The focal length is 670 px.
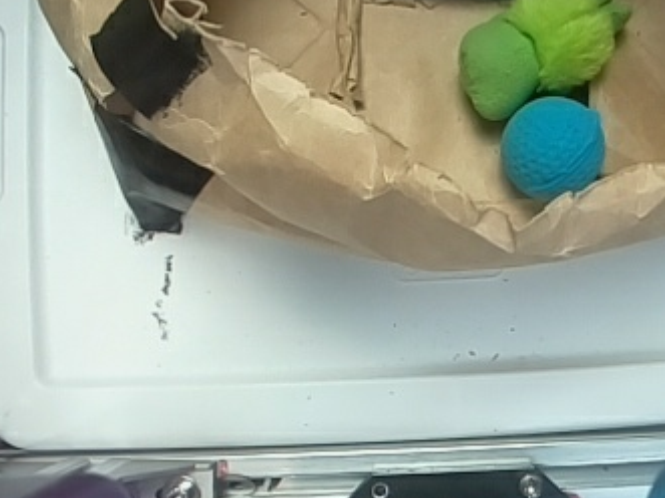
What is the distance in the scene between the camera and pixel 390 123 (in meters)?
0.29

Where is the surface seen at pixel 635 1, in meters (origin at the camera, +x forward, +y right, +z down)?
(0.284, 0.133, -0.110)

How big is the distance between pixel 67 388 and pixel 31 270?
5.5 centimetres

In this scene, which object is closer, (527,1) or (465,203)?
(465,203)

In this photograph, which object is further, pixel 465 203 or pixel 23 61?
pixel 23 61

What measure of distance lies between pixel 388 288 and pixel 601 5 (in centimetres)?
14.7

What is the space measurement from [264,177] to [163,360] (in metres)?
0.14

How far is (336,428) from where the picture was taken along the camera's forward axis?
0.28 metres

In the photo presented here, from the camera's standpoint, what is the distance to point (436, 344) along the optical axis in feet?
0.91

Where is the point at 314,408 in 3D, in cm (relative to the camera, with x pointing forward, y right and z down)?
(28.0, -0.8, 6.8)

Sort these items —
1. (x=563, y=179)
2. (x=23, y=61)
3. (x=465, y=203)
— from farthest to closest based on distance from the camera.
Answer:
1. (x=23, y=61)
2. (x=563, y=179)
3. (x=465, y=203)

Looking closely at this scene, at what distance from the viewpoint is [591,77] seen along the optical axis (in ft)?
0.87

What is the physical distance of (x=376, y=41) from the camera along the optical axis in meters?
0.29

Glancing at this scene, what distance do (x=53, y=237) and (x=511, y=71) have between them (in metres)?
0.21

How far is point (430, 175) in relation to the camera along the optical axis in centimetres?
16.0

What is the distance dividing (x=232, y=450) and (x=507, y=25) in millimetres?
210

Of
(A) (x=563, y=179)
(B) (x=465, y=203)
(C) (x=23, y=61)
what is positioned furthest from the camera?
(C) (x=23, y=61)

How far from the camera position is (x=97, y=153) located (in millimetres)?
300

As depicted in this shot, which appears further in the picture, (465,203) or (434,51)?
(434,51)

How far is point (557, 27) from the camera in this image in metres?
0.25

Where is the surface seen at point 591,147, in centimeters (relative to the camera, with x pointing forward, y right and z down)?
(25.0, 9.9, -3.9)

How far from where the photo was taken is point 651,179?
0.15m

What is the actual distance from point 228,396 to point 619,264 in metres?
0.18
